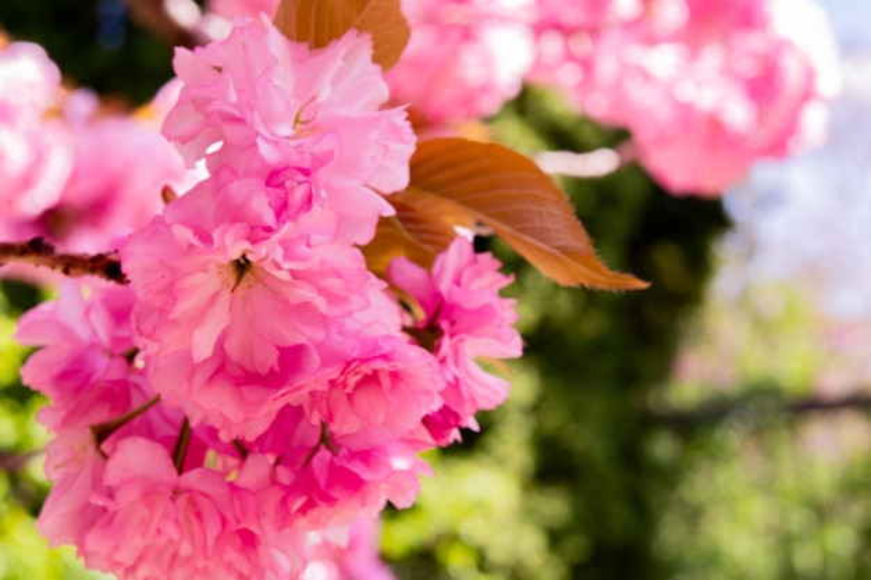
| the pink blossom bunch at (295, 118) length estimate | 4.7 centimeters. |
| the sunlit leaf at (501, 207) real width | 2.7 centimeters. |
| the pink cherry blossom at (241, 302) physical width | 4.6 centimeters. |
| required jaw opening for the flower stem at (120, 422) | 0.2 centimeters. |
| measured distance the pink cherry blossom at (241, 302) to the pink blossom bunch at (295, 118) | 3.8 centimeters. |
